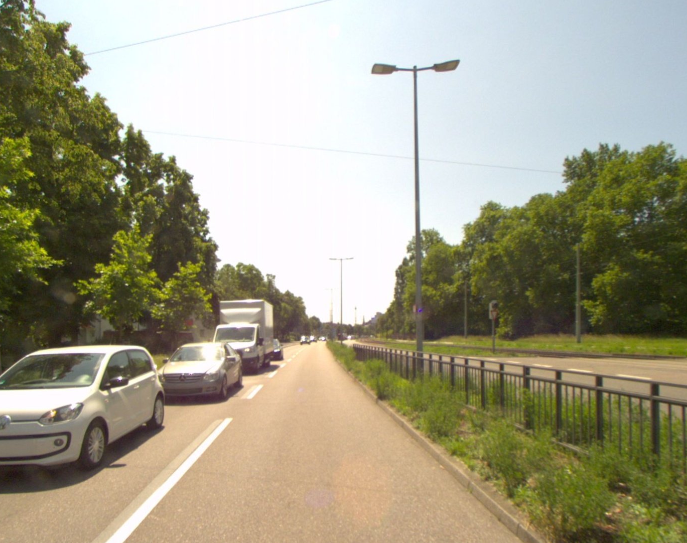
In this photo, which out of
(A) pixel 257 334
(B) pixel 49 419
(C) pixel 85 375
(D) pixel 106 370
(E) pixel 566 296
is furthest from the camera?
(E) pixel 566 296

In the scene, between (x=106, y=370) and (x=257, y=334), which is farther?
(x=257, y=334)

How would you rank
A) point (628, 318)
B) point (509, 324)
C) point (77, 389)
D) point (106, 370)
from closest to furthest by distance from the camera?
point (106, 370), point (77, 389), point (628, 318), point (509, 324)

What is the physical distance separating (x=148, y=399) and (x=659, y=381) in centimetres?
1588

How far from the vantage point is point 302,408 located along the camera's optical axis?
32.7 ft

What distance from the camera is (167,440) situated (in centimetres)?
694

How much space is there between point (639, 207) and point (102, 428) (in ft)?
233

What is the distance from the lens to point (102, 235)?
75.4ft

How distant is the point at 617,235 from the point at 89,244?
57.7m

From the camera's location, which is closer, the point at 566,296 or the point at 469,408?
the point at 469,408

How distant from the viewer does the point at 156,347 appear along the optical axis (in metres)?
30.8

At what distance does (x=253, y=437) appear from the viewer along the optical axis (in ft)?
23.4

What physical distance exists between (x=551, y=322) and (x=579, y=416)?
64363 millimetres

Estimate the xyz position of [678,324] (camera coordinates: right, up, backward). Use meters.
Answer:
(35.68, -6.23, -53.66)

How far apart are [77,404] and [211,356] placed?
7.45 meters

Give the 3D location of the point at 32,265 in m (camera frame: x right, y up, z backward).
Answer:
(-7.18, 0.16, -9.88)

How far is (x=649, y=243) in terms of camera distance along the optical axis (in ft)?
188

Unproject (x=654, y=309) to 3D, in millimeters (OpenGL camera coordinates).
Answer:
(33816, -4642, -54819)

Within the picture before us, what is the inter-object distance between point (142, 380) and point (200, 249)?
33.9 meters

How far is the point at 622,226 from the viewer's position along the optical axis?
5888 centimetres

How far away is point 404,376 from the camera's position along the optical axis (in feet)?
41.6

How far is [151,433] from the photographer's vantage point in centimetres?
696

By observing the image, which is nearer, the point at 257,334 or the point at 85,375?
the point at 85,375
